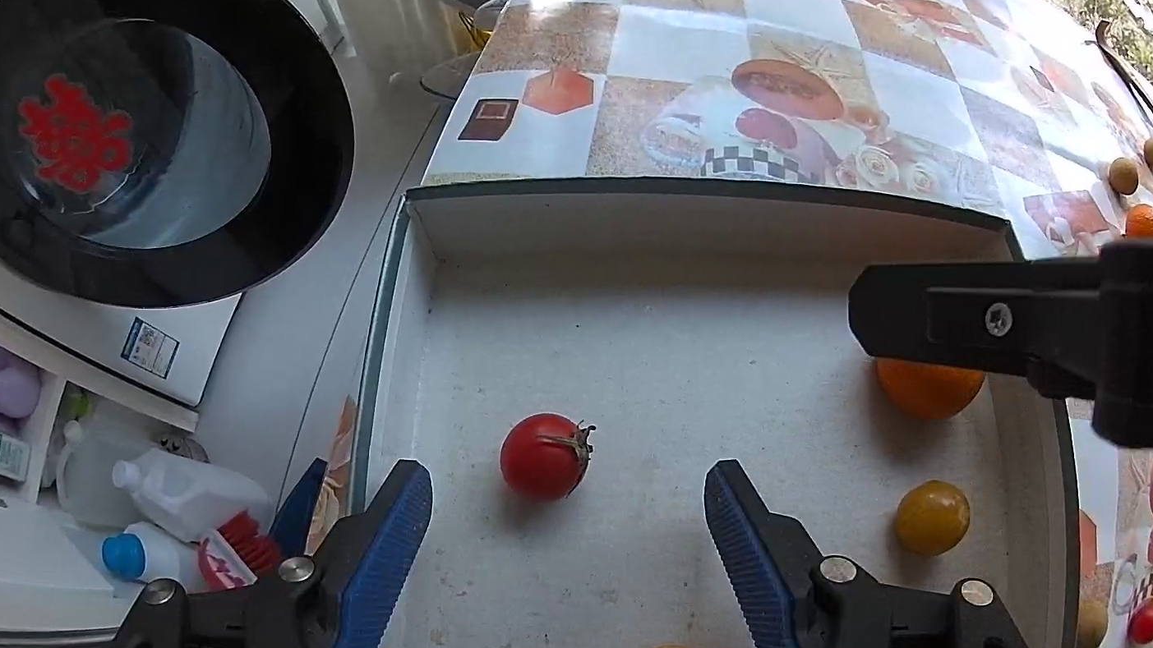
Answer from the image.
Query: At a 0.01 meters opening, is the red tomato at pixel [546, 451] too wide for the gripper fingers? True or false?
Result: true
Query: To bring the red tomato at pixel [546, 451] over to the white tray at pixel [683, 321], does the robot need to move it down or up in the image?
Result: up
